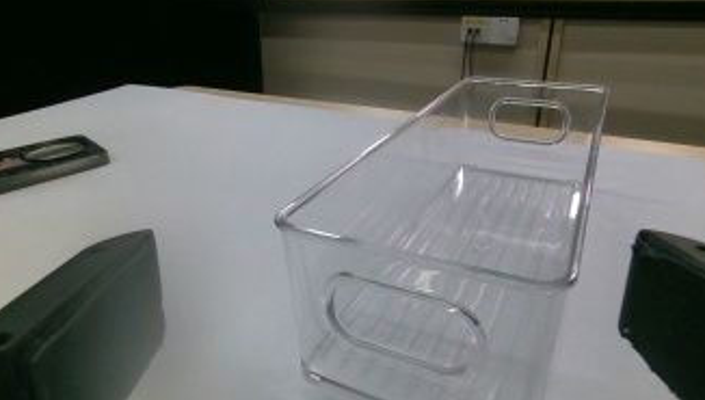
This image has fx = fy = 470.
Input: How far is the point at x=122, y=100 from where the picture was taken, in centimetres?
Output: The camera is 63.7 cm from the point at x=122, y=100.
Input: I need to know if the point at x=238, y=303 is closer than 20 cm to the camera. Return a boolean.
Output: False
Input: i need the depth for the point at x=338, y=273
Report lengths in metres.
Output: The point at x=338, y=273 sits about 0.160 m away.
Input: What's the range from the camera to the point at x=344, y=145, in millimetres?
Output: That's 449 mm.
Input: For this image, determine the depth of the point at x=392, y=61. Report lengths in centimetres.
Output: About 164.5 cm from the camera.
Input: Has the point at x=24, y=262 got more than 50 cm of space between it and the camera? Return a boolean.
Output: False
